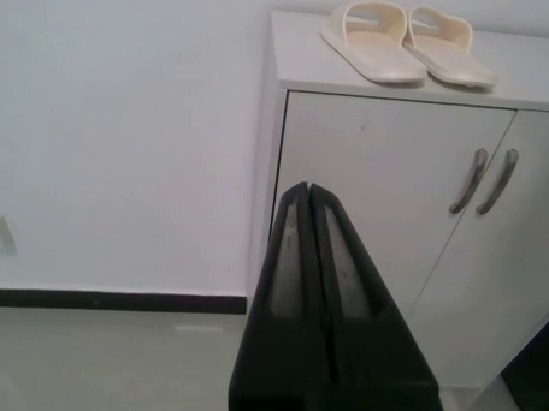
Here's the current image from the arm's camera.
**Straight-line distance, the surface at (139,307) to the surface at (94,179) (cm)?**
Approximately 35.0 cm

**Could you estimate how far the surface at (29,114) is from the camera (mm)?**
Approximately 614 mm

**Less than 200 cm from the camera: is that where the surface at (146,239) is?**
Yep

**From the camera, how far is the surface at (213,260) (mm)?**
Approximately 836 mm

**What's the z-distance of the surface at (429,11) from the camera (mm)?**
Approximately 421 mm

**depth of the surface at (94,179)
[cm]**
Approximately 69.3 cm

